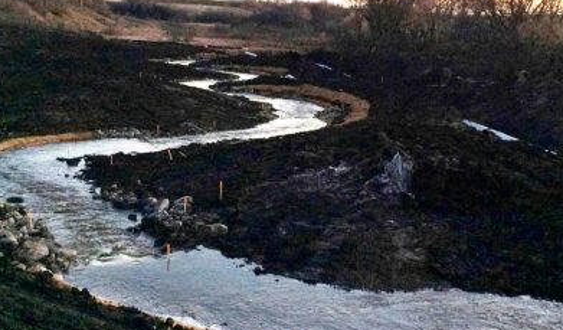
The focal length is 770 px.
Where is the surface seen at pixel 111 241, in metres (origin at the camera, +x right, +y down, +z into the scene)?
(-4.76, 2.15, 21.84)

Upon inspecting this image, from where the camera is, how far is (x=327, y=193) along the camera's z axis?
24158 millimetres

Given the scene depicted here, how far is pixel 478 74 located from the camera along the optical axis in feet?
165

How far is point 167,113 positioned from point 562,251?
87.1 ft

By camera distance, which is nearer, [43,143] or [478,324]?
[478,324]

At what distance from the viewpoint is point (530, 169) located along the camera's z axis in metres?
25.9

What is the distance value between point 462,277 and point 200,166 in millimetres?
12422

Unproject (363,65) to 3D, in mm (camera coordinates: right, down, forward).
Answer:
(6863, -8290, 64046)

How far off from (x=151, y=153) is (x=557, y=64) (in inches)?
1175

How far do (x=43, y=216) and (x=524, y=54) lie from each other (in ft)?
129

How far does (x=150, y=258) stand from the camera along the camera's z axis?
20.6 metres

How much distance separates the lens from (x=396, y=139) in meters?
27.9

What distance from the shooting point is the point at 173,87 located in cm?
4941

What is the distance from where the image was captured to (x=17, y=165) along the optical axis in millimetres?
31363

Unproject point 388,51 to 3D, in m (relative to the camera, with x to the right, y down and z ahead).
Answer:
(9.14, -9.74, 65.65)

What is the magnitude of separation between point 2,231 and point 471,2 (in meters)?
58.8

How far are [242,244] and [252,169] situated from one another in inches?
253

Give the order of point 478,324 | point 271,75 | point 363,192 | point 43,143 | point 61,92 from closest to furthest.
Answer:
point 478,324, point 363,192, point 43,143, point 61,92, point 271,75

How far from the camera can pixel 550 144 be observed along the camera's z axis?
34.6 meters

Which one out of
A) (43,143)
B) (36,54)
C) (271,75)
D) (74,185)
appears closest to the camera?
(74,185)

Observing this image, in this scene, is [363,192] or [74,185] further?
[74,185]

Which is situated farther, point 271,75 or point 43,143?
point 271,75

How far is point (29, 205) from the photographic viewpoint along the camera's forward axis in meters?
25.3
